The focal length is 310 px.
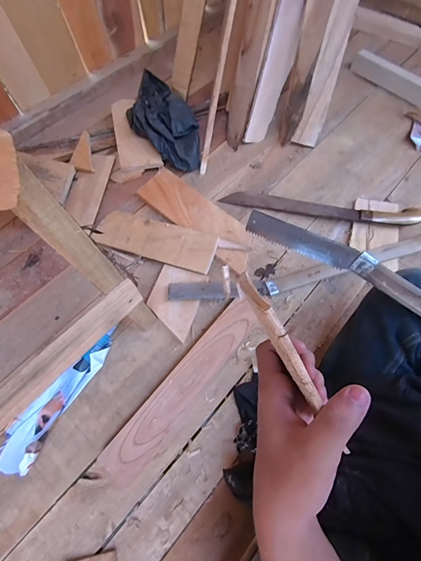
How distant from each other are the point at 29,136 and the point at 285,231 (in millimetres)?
683

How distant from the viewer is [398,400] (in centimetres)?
39.0

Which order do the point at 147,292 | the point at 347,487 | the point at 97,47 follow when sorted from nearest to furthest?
the point at 347,487 < the point at 147,292 < the point at 97,47

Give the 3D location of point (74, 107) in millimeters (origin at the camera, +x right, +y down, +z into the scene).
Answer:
(-349, -445, 811)

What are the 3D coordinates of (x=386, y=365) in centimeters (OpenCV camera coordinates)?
(23.5, 11.3, 41.9)

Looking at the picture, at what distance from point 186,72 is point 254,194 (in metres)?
0.341

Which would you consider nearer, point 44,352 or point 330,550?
point 330,550

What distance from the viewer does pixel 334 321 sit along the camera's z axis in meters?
0.607

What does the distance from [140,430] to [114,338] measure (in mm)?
170

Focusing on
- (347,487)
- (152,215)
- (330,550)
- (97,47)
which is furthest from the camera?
(97,47)

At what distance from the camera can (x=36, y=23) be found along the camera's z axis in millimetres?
695

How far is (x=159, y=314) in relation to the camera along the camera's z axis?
587 mm

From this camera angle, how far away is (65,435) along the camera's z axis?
1.648ft

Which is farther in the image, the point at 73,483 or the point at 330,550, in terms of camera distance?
the point at 73,483

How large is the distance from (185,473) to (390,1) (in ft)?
5.050

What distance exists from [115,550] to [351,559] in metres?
0.330

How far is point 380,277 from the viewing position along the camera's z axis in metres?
0.422

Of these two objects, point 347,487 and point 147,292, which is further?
point 147,292

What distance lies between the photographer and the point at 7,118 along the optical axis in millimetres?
750

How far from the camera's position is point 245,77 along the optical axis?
27.64 inches

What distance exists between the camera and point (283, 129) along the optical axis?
78.2 cm

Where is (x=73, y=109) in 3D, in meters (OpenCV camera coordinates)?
(-0.351, -0.441, 0.810)

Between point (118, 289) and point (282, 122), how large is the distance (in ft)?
2.058
